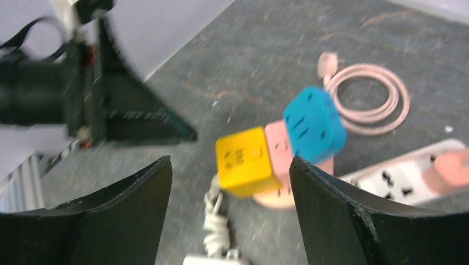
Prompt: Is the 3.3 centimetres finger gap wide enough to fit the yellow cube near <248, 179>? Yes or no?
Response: no

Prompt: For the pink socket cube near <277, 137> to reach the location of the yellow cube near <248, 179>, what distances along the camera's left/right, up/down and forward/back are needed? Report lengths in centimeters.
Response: left 3.1, down 4.3 and back 0.6

